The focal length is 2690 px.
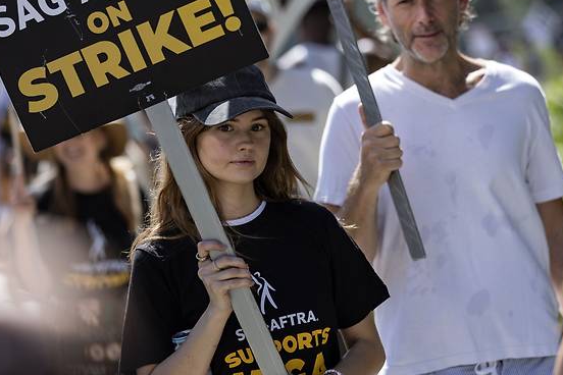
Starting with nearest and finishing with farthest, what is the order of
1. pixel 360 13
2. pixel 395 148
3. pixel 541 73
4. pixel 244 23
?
pixel 244 23 < pixel 395 148 < pixel 360 13 < pixel 541 73

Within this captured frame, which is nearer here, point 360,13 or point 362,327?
point 362,327

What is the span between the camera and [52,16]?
271 inches

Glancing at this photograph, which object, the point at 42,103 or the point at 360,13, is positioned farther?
the point at 360,13

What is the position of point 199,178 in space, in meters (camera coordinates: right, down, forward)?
(-0.21, -0.02, 6.81)

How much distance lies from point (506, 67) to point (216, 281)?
102 inches

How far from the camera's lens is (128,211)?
12.5 meters

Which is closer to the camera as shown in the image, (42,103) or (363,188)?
(42,103)

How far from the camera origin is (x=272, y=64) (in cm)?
1369

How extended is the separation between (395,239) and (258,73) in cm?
142

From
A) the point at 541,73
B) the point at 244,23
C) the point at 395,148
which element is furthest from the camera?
the point at 541,73

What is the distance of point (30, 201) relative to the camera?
12.9 m

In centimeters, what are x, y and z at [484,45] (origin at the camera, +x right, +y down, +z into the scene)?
(457, -319, 6043)

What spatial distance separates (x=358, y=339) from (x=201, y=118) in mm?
829

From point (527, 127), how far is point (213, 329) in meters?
2.39

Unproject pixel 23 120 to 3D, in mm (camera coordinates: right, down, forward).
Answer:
(-658, -171, 6885)

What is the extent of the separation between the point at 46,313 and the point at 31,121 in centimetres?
500

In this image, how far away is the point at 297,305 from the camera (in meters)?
7.27

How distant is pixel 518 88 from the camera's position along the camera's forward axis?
8909 mm

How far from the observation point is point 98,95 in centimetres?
690

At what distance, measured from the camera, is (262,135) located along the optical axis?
7562mm

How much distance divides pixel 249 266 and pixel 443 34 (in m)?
1.87

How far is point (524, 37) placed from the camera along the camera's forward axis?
7414cm
